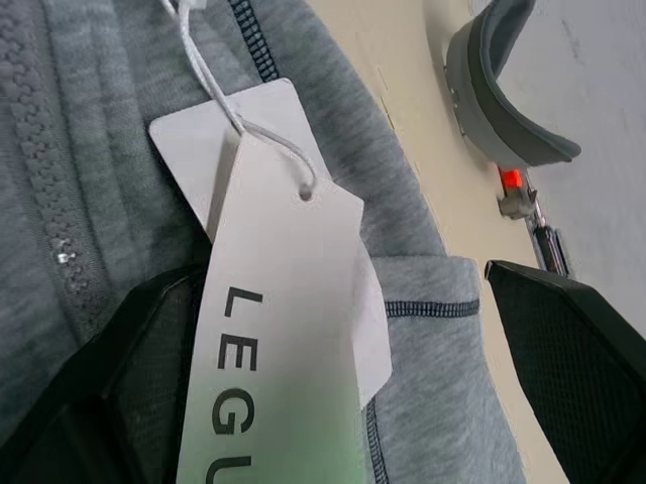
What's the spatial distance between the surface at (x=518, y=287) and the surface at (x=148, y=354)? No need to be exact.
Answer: ~8 cm
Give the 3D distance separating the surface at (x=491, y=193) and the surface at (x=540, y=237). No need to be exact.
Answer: ~16 cm
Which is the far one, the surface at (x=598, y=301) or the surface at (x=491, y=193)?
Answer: The surface at (x=491, y=193)
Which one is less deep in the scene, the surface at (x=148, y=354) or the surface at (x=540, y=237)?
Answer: The surface at (x=148, y=354)
